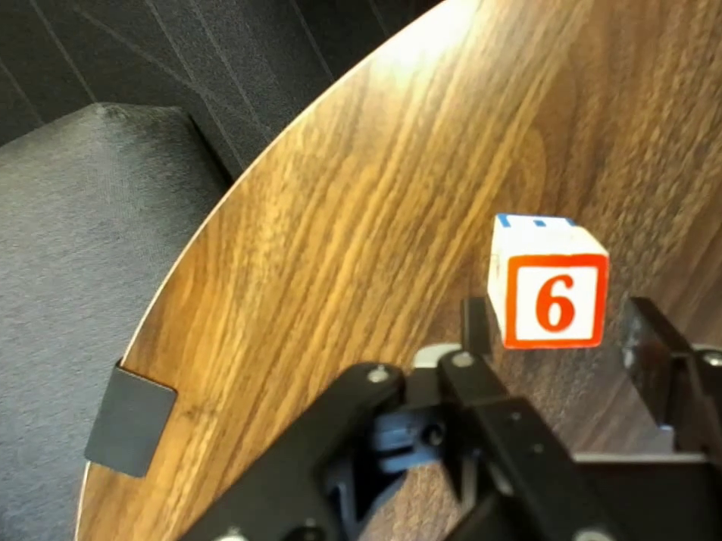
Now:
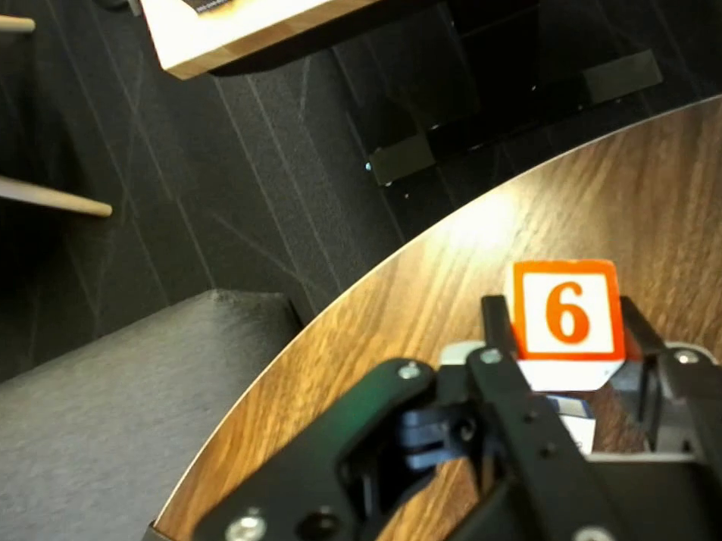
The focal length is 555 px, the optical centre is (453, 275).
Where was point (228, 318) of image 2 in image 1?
[122, 137]
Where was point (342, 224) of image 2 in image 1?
[240, 23]
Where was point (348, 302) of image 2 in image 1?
[313, 119]
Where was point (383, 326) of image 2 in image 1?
[357, 146]
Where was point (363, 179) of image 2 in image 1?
out of view
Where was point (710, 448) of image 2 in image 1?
on the gripper
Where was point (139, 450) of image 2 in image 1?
[49, 283]
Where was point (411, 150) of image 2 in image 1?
out of view
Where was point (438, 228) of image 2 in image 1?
[416, 27]
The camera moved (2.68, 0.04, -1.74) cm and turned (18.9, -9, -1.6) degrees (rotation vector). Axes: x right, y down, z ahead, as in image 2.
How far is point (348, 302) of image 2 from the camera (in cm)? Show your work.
Same point in image 1: (313, 119)
Lens distortion: small
Corrected for the turn = (313, 119) rotated by (-18.9, 9, 1.6) degrees = (409, 305)
Shift in x = 409 - 348 = 61 px
Pixels from centre = 409 - 453 = -44 px
Depth = (focal length · move right - pixels from centre · move ahead) / shift = (555 · 2.68 - (-44) · (-1.74)) / 61 = (1487.4 - 76.56) / 61 = 1410.84 / 61 = 23.1 cm
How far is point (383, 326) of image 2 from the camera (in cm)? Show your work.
Same point in image 1: (357, 146)
Lens distortion: small
Corrected for the turn = (357, 146) rotated by (-18.9, 9, 1.6) degrees = (448, 331)
Shift in x = 448 - 383 = 65 px
Pixels from centre = 448 - 453 = -5 px
Depth = (focal length · move right - pixels from centre · move ahead) / shift = (555 · 2.68 - (-5) · (-1.74)) / 65 = (1487.4 - 8.7) / 65 = 1478.7 / 65 = 22.7 cm
